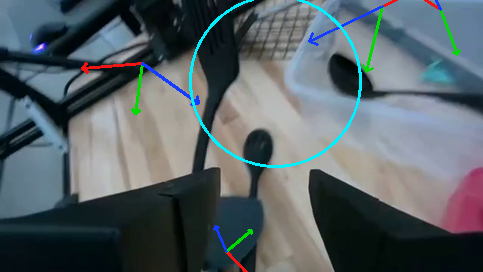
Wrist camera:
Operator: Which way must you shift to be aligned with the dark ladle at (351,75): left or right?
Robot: right
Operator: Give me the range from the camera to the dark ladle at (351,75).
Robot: approx. 416 millimetres
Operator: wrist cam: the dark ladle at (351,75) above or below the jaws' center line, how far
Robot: up 8 millimetres
